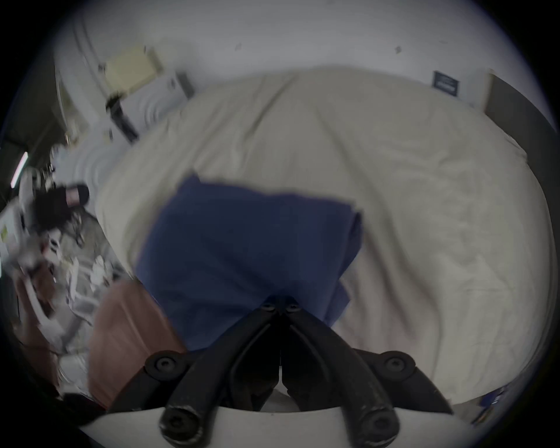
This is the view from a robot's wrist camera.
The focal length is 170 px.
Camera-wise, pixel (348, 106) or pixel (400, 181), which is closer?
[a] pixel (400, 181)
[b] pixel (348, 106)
[a] pixel (400, 181)
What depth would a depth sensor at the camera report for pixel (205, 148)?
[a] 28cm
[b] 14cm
[a] 28cm
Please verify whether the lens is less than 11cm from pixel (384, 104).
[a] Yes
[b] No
[b] No
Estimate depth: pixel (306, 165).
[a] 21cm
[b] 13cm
[a] 21cm
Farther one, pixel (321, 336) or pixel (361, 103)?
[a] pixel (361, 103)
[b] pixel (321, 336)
[a] pixel (361, 103)
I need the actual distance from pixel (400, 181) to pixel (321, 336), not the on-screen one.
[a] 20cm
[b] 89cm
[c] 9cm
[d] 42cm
[a] 20cm
